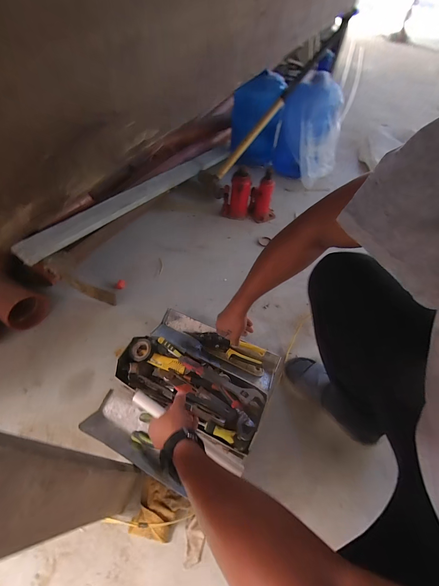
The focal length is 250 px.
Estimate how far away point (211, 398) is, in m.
0.568
